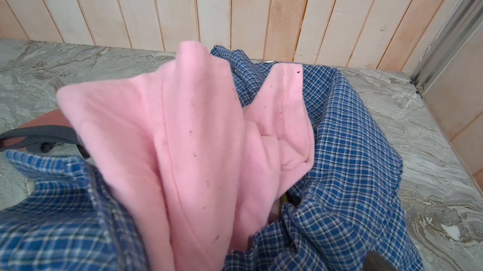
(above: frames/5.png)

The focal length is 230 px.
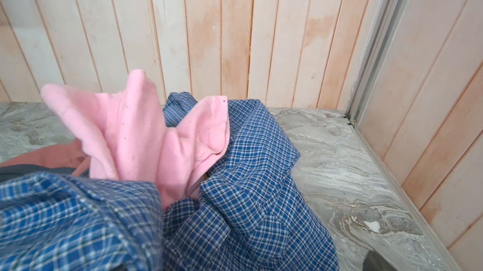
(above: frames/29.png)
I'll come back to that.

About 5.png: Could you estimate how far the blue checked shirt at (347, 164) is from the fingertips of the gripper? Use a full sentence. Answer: The gap between the jaw tips and the blue checked shirt at (347, 164) is about 11.2 cm.
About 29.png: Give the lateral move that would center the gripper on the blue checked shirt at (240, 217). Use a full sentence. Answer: The TCP must translate sideways to align with the blue checked shirt at (240, 217), by 0.7 cm to the left.
